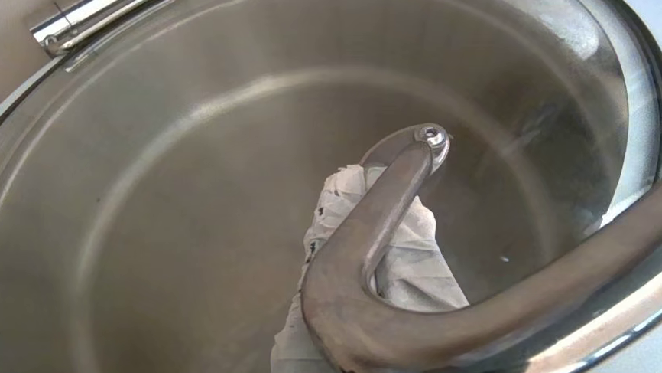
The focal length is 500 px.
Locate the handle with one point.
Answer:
(521, 314)

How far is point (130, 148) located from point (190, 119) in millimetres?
48

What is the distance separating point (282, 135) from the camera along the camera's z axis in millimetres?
379

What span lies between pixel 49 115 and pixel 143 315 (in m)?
0.14

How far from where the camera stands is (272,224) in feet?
1.20

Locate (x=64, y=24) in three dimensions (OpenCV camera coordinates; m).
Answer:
(-0.181, -0.110, 0.341)

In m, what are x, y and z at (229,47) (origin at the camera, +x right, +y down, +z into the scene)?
(-0.073, -0.100, 0.365)

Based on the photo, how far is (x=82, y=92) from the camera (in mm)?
326

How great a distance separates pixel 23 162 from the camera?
11.32 inches

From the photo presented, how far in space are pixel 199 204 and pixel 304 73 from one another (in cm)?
12.3

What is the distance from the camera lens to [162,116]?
1.194ft

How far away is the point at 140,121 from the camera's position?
0.35 m

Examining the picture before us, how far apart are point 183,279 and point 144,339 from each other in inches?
1.95

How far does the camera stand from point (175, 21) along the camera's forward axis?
0.35 m

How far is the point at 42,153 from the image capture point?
0.981ft
